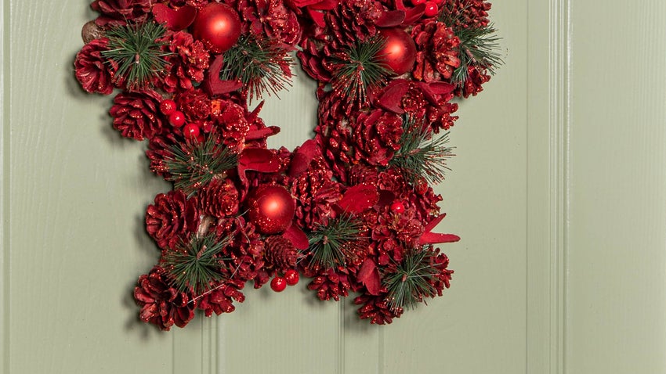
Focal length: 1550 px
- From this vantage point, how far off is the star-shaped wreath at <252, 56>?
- Somewhere near 119.2 centimeters.
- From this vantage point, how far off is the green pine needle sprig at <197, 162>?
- Somewhere near 117.3 centimeters.
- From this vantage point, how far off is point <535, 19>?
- Somewhere near 129.0 centimeters.
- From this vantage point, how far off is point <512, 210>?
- Somewhere near 128.8 centimeters.
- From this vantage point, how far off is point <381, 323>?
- Somewhere near 124.5 centimeters.
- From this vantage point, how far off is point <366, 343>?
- Somewhere near 125.9 centimeters.
